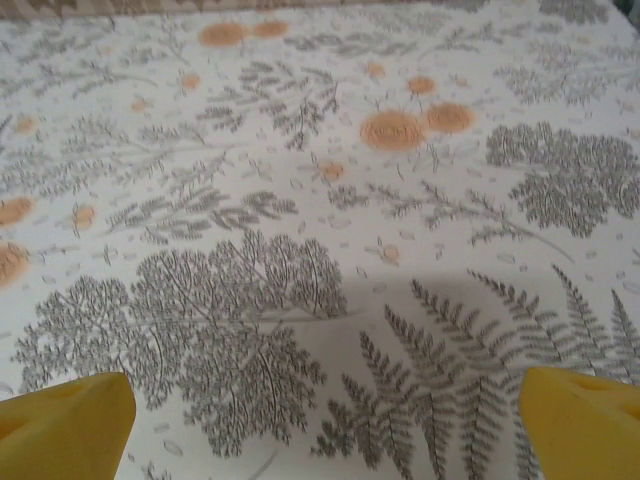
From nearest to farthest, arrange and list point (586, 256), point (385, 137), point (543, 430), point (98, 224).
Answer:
point (543, 430) → point (586, 256) → point (98, 224) → point (385, 137)

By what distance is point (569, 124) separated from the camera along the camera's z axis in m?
0.254

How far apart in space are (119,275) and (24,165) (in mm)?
119

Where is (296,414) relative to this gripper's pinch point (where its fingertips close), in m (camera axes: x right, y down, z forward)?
(-0.012, 0.037, 0.068)

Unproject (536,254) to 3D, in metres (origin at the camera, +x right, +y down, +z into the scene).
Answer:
(0.110, 0.008, 0.201)

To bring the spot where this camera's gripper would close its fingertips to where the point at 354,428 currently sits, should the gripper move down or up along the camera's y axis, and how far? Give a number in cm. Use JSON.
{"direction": "down", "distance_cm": 4.1}

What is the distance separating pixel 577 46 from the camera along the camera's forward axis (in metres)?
0.303

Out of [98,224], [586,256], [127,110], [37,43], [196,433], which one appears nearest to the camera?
[196,433]

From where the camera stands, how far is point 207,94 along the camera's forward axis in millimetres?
283

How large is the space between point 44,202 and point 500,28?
1.184 ft

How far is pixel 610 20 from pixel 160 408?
0.430m

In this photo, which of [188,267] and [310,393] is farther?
[188,267]

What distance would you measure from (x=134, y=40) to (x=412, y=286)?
31.1cm

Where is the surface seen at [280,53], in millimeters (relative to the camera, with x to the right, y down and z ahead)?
(-34, -148, 309)

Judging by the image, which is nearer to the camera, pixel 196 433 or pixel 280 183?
pixel 196 433

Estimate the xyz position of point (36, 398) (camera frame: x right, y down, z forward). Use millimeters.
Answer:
(-57, 32, 77)

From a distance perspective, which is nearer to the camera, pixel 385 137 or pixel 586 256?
pixel 586 256

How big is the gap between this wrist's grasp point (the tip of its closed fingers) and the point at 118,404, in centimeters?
4.8

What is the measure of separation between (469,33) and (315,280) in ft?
0.846

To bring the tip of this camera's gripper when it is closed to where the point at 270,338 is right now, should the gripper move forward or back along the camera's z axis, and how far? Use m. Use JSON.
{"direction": "forward", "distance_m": 0.086}

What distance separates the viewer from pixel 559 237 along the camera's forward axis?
0.206 metres

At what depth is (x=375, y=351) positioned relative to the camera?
17.5 centimetres

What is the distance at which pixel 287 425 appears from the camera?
0.521 feet

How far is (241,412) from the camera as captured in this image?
16.2 cm

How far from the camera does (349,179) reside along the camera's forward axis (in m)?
0.233

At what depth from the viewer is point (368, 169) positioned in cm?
23.7

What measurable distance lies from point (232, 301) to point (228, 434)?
5.9cm
